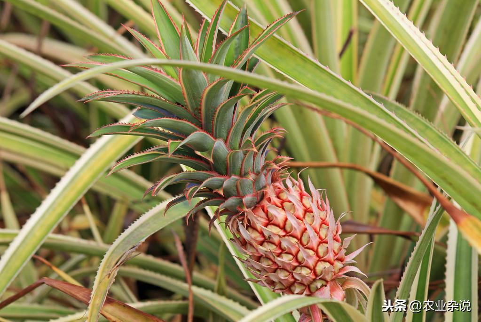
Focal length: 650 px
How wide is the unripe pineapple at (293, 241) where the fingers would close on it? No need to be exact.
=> About 10 centimetres
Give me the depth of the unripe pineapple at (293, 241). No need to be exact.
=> About 60 centimetres
